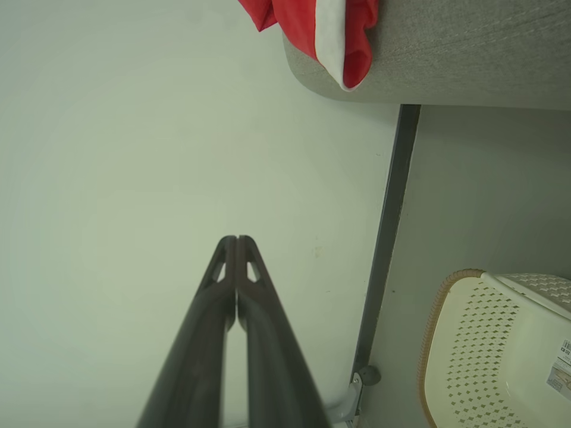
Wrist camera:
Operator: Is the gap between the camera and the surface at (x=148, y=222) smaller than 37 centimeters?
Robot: No.
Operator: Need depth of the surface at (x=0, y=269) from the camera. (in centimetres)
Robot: 53.8 centimeters.
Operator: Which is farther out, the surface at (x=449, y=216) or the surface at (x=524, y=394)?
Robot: The surface at (x=449, y=216).
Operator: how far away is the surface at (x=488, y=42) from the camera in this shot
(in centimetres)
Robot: 16.9 centimeters.
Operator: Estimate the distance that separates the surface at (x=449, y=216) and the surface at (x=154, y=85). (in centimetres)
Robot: 62.2 centimeters.
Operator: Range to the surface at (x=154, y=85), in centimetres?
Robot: 51.8 centimeters.
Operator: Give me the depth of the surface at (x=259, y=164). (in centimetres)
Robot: 63.1 centimeters.
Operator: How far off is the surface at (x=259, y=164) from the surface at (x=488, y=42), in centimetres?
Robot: 49.0 centimeters.
